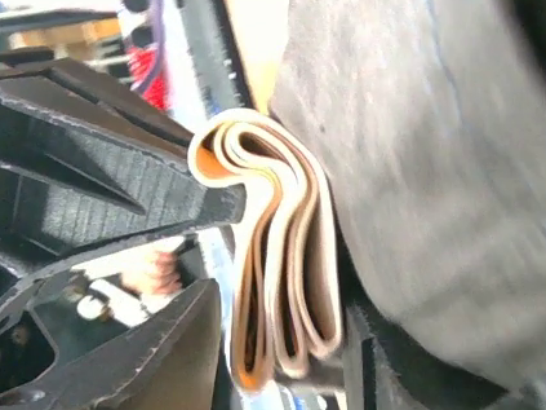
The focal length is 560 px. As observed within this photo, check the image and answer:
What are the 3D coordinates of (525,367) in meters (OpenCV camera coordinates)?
(0.039, 0.025, 0.082)

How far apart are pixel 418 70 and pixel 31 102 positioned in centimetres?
11.4

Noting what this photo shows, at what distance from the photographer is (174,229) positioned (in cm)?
17.5

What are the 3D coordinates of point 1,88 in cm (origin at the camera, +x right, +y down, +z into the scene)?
(-7.6, -3.2, 16.0)

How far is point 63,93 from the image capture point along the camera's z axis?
0.172 m

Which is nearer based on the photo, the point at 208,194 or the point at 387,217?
the point at 387,217

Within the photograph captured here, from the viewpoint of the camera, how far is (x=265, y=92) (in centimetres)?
22.7

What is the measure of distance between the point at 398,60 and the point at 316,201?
1.97 inches

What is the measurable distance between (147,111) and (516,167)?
5.27 inches

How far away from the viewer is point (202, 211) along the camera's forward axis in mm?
170

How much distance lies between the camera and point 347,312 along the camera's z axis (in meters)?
0.140

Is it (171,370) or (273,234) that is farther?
(273,234)

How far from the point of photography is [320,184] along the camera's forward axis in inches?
5.47

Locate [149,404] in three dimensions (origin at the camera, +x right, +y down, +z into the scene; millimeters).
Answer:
(-20, 32, 88)

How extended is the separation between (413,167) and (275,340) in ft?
0.214

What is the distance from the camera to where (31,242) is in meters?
0.193

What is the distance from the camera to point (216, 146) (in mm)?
149

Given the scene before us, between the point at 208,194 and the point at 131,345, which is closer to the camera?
the point at 131,345

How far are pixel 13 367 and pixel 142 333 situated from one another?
0.567 feet

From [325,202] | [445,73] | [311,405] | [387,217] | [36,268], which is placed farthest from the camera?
[311,405]

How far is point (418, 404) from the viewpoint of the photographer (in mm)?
63

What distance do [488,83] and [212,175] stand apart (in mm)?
88

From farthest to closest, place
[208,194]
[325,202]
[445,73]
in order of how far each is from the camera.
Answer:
[208,194] > [325,202] > [445,73]
